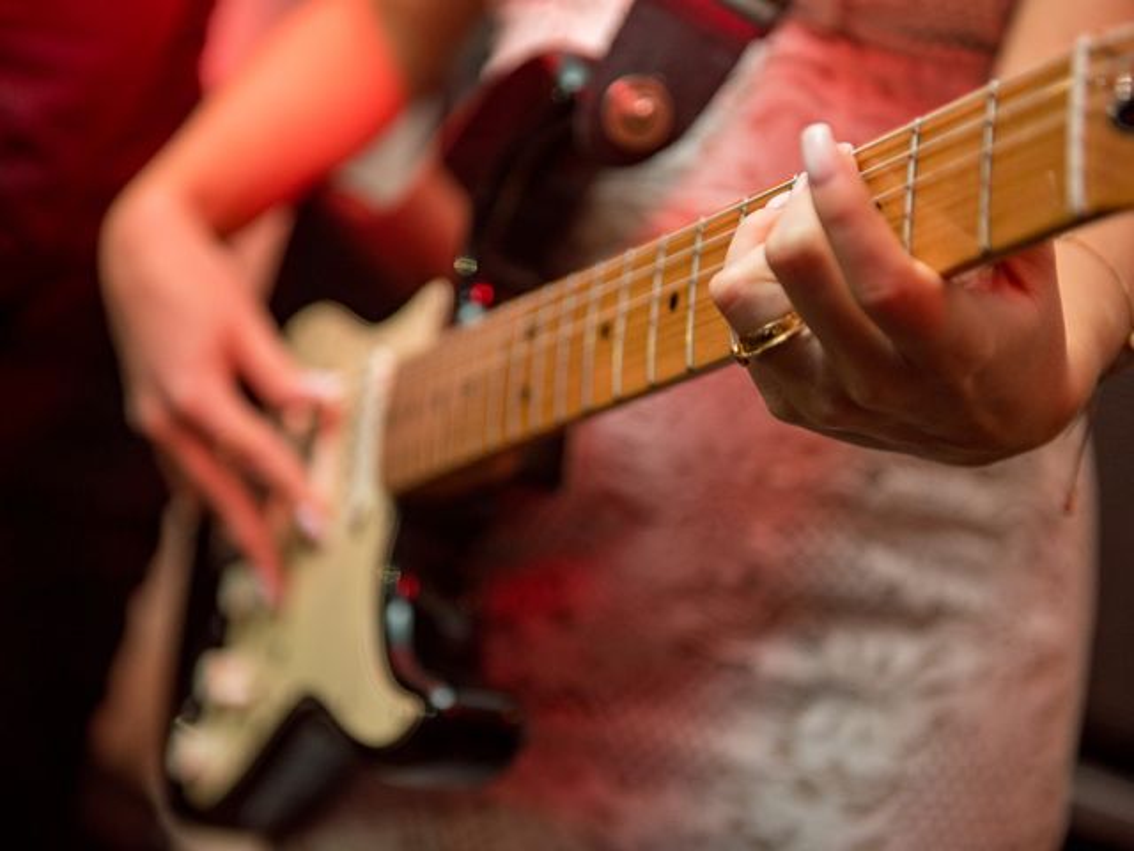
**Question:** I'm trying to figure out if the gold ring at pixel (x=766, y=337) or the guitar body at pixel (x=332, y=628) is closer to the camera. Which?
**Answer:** the gold ring

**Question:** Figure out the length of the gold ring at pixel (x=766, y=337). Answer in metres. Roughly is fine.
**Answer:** 0.02 m

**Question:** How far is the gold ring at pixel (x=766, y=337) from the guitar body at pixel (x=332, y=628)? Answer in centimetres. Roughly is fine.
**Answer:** 36 cm

